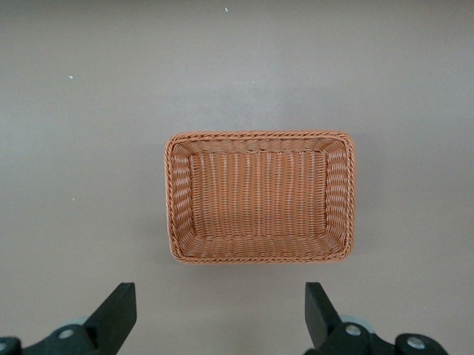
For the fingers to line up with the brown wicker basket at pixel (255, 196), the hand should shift 4.3 centimeters to the right.
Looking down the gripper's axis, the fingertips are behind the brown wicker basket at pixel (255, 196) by 41.9 centimeters.
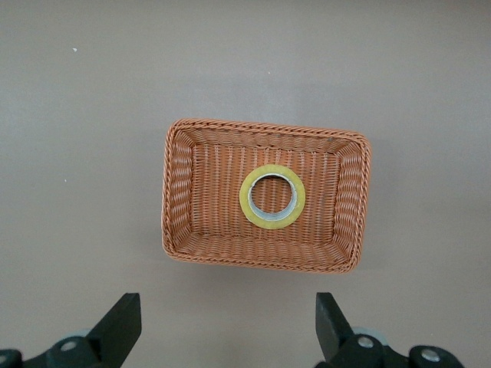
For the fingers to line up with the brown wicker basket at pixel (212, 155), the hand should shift 5.7 centimeters to the left.
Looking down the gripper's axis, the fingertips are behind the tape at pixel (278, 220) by 34.5 centimeters.
